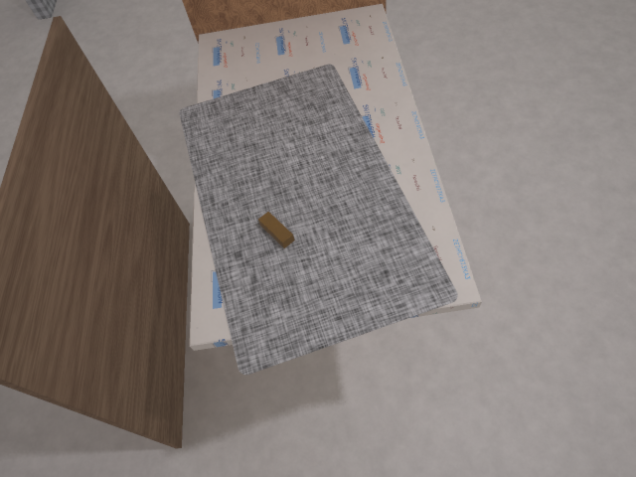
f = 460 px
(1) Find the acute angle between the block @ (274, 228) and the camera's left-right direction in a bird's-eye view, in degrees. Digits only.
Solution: 48
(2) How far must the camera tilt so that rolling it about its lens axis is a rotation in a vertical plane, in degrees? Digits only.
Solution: 58
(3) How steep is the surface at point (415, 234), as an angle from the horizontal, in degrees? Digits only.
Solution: 0
